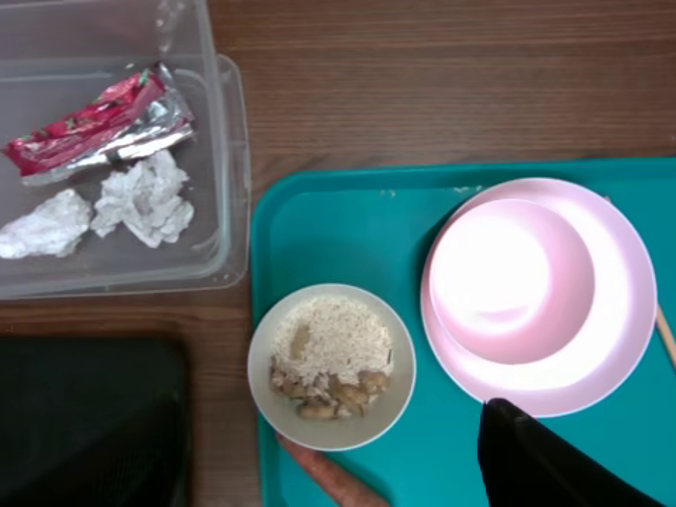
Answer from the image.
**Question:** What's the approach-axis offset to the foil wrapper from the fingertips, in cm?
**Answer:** about 27.3 centimeters

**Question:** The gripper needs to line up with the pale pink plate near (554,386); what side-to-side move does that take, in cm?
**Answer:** 17.7 centimeters to the right

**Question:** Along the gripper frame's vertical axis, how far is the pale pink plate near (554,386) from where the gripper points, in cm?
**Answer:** 18.5 centimeters down

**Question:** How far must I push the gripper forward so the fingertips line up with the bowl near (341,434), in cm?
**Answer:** about 17.4 centimeters

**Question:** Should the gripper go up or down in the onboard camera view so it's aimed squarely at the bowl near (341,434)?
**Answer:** down

